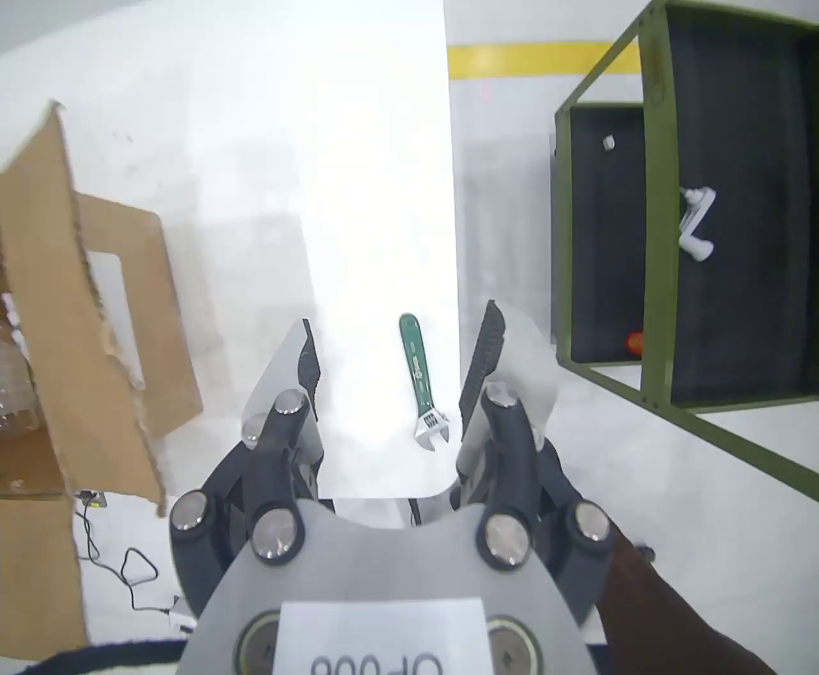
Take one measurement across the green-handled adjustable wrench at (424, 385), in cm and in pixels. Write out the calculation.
Physical span ≈ 13.3 cm
Edge pixels: (415, 316), (432, 435)
Span in the image = √((432 − 415)² + (435 − 316)²) = 120 px
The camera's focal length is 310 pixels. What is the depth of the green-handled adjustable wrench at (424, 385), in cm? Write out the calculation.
Distance = focal length × physical span ÷ span in the image = 310 × 13.3 ÷ 120 = 34.4 cm
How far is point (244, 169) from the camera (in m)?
0.319
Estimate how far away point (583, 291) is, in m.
0.790
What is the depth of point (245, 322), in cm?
34.3
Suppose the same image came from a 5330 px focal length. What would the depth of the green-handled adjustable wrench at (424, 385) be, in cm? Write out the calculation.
Distance = focal length × physical span ÷ span in the image = 5330 × 13.3 ÷ 120 = 590.7 cm
